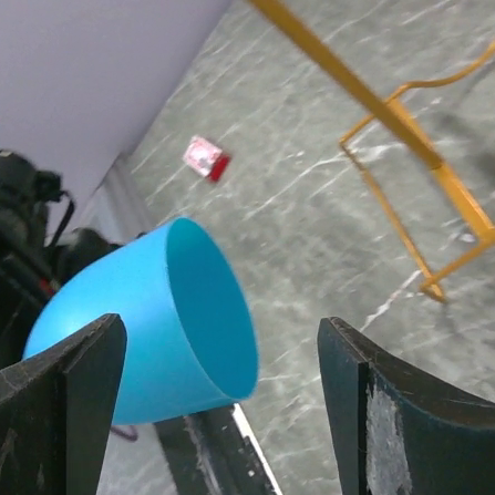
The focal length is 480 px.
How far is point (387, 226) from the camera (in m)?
0.405
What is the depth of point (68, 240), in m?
0.511
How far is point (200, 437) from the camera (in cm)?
48.7
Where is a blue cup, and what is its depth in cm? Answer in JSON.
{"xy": [164, 282], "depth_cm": 17.8}
